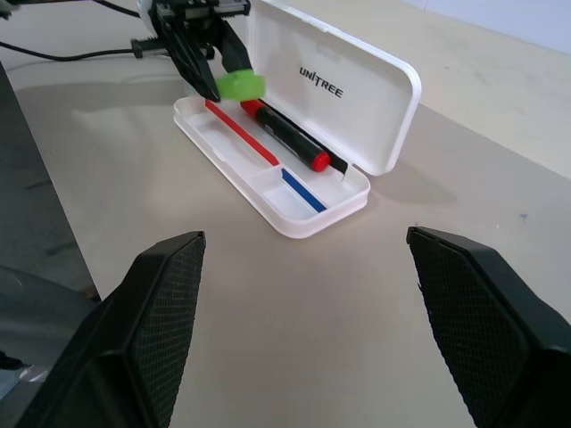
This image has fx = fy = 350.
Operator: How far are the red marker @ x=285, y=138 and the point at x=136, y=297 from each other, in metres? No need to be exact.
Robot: 0.27 m
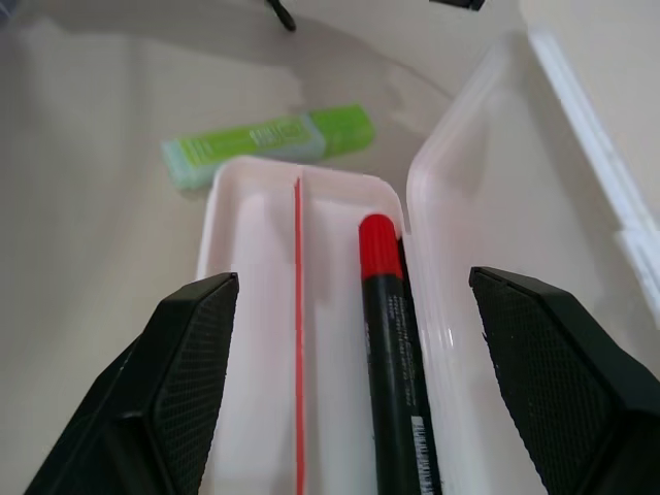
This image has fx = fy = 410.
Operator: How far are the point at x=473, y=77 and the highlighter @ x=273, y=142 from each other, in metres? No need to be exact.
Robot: 0.10 m
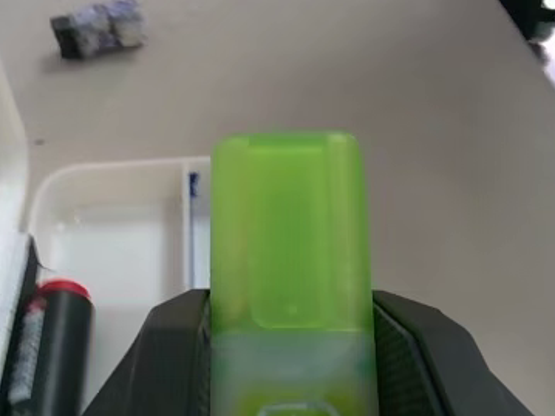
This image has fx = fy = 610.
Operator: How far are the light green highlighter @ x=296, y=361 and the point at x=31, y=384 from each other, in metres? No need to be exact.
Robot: 0.09 m
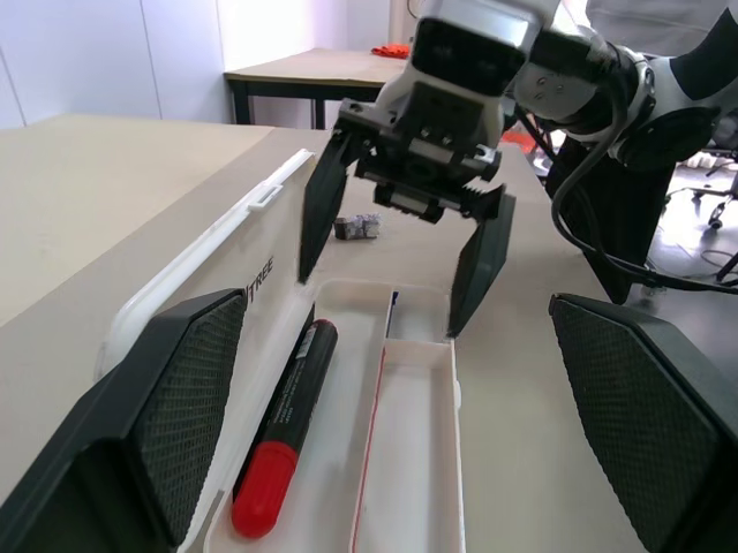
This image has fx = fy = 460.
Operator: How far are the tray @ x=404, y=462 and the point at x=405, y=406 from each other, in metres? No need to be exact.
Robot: 0.03 m
